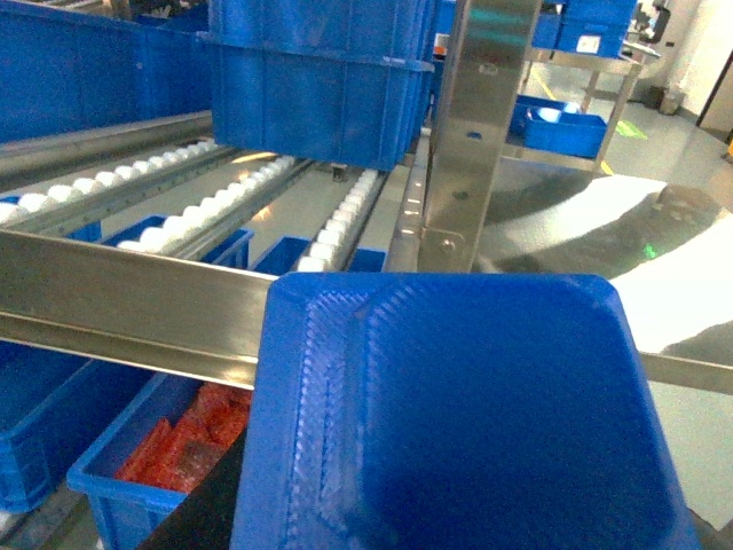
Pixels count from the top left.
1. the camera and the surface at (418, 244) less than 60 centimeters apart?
yes
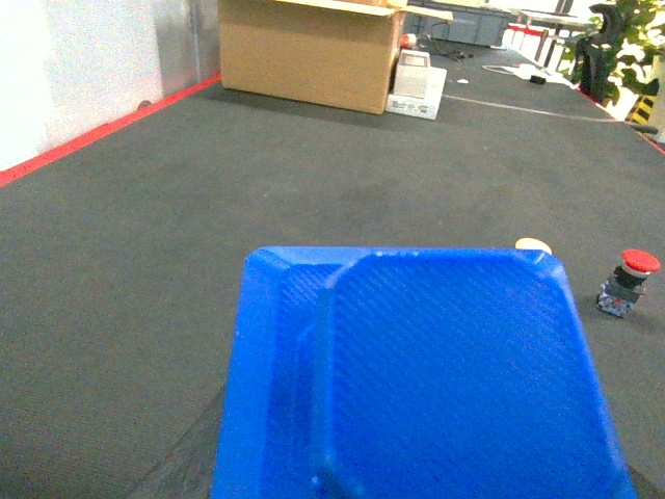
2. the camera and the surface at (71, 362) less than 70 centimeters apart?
yes
